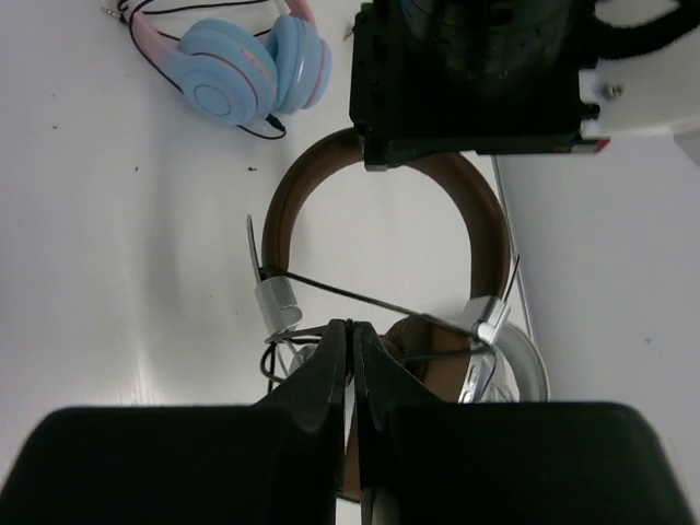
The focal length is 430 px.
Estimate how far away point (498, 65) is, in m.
0.131
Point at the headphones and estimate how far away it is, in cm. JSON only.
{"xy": [234, 79], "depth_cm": 34.6}
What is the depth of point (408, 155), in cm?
17.4
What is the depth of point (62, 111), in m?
0.333
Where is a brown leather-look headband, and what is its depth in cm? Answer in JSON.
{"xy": [413, 336], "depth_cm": 23.0}
